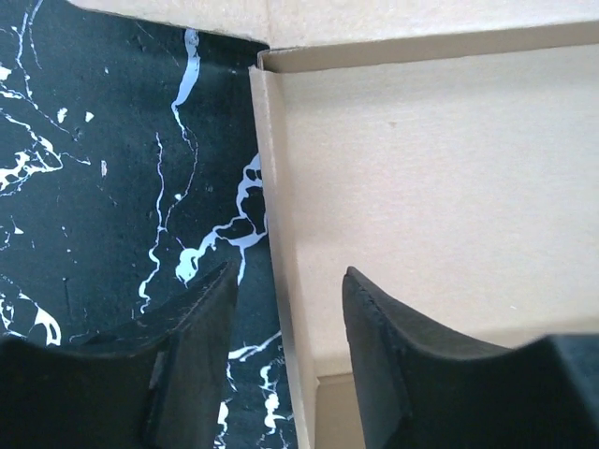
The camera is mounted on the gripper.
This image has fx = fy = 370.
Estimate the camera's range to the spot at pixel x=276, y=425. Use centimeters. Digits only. 24.4
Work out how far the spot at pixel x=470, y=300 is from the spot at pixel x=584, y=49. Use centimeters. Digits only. 14.0
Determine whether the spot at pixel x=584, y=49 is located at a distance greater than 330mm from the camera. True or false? False.
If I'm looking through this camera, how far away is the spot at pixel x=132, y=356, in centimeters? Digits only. 5.7
